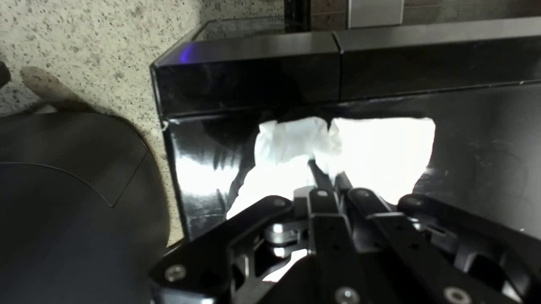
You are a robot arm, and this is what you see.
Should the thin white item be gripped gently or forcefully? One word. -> Gently
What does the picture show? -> A black robotic gripper reaches over a crumpled white item on a glossy black surface, with a speckled surface to the left.
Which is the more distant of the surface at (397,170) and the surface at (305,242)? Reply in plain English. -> Between the surface at (397,170) and the surface at (305,242), the more distant from the lens is the surface at (397,170).
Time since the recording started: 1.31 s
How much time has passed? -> 1.31 s
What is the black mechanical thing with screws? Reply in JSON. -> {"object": "robotic gripper"}
